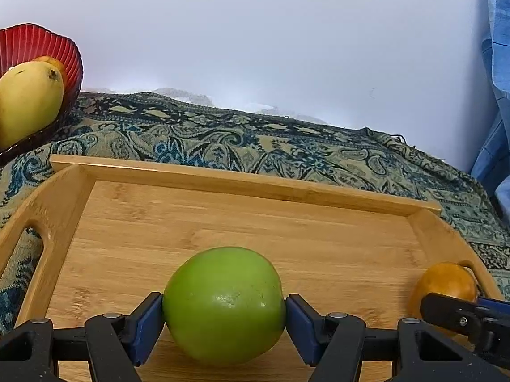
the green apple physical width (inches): 2.0
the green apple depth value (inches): 5.1
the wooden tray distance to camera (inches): 9.4
